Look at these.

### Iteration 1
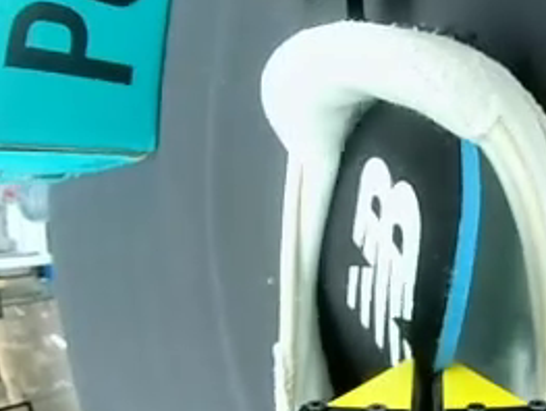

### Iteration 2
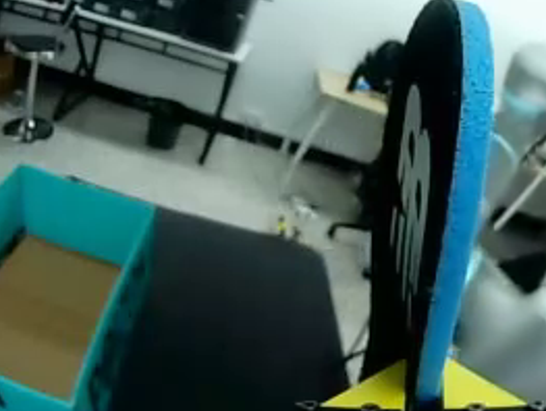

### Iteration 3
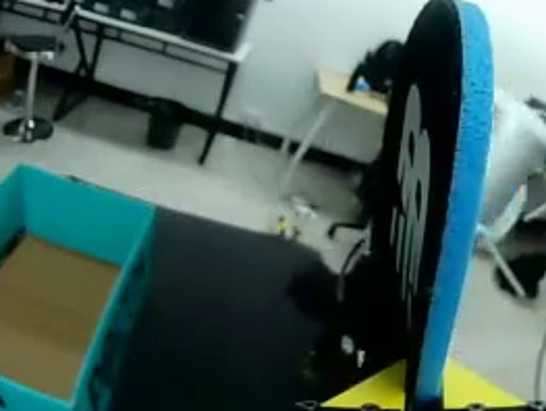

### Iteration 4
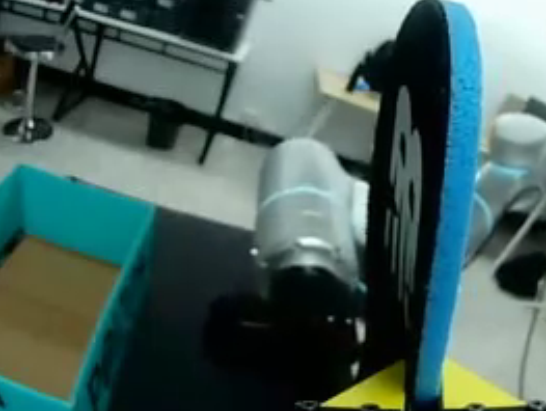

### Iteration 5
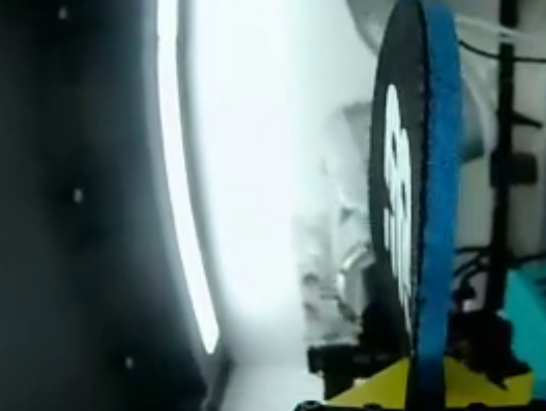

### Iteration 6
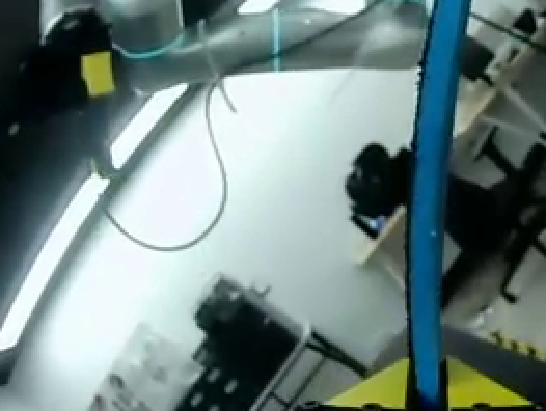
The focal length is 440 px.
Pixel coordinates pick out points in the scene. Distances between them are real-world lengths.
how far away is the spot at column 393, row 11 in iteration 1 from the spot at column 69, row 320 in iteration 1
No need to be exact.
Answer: 508mm
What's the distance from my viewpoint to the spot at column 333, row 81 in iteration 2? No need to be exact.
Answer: 2834mm
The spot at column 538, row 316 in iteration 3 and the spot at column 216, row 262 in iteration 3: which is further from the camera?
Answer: the spot at column 538, row 316 in iteration 3
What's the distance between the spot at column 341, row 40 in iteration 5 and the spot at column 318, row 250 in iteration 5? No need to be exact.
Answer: 1623mm
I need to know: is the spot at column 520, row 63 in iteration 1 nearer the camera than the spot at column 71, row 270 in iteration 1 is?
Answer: yes
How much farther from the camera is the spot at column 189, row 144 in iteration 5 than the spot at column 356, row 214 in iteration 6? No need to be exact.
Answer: 665mm
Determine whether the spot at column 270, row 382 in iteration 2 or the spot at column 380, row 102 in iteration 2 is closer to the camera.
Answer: the spot at column 270, row 382 in iteration 2
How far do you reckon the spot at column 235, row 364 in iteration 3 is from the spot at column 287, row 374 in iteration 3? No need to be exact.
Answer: 90mm
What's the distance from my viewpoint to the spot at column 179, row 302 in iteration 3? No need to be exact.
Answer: 789mm
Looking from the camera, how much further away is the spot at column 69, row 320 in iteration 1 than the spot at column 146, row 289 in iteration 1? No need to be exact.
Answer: 156mm
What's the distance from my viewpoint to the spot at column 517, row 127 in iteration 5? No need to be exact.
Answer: 2788mm
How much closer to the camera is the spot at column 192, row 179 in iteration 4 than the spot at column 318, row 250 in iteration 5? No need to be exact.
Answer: 705mm
